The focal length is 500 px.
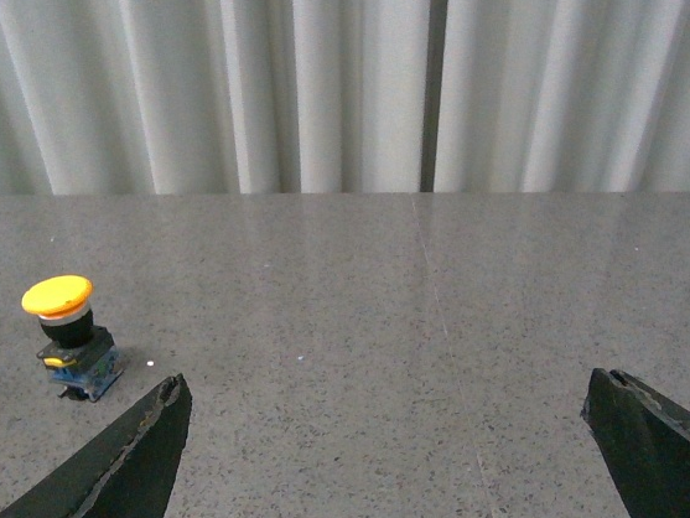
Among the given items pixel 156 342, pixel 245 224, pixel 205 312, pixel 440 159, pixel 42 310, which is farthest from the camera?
pixel 440 159

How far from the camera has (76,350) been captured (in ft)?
0.960

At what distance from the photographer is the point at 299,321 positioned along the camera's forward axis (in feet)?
1.292

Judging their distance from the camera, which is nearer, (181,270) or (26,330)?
(26,330)

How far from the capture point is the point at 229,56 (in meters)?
0.598

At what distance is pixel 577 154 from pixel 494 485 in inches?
21.10

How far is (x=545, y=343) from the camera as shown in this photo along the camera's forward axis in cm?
36.7

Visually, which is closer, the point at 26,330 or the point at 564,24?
the point at 26,330

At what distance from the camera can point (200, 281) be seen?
449 mm

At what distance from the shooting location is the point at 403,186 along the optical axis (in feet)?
2.218

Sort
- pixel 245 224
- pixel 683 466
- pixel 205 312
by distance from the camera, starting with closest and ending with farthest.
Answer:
pixel 683 466, pixel 205 312, pixel 245 224

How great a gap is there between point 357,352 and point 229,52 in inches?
16.62

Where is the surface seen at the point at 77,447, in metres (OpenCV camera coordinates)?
(-0.157, 0.111, 0.280)

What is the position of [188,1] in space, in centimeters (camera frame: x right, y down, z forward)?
(-18.8, -30.9, 59.6)

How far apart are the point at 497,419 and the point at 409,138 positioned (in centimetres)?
42.6

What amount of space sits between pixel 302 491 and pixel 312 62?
49.8 centimetres

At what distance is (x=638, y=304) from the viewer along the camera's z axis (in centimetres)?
41.6

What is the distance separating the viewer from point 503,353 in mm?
356

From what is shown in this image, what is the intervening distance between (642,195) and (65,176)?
76.4cm

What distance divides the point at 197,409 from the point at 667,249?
0.476 metres

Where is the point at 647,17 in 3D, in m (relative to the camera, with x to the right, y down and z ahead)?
(0.349, -0.278, 0.583)

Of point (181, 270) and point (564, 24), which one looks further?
point (564, 24)

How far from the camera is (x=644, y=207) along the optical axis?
1.993ft
